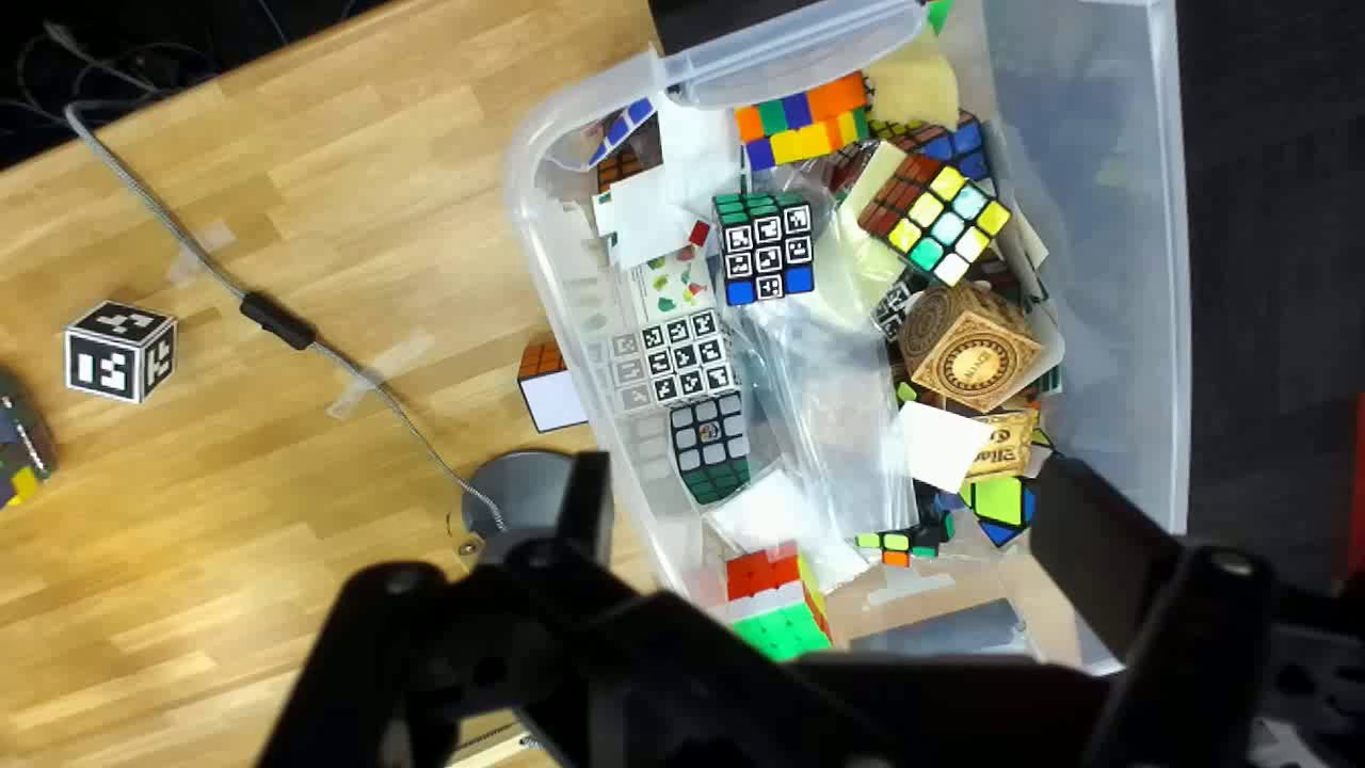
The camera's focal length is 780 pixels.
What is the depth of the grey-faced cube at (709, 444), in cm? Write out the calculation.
Real span ≈ 7.1 cm
Endpoints: (703, 400), (717, 501)
Span in pixels = √((717 − 703)² + (501 − 400)²) = 102 px
Depth = focal length × real span / span in pixels = 780 × 7.1 / 102 = 54.3 cm
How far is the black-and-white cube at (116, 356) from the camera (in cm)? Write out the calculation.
Real span ≈ 7.7 cm
Endpoints: (107, 398), (129, 305)
Span in pixels = √((129 − 107)² + (398 − 305)²) = 96 px
Depth = focal length × real span / span in pixels = 780 × 7.7 / 96 = 62.6 cm
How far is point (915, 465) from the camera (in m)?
0.527
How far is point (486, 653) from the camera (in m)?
0.113
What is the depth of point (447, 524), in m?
0.784
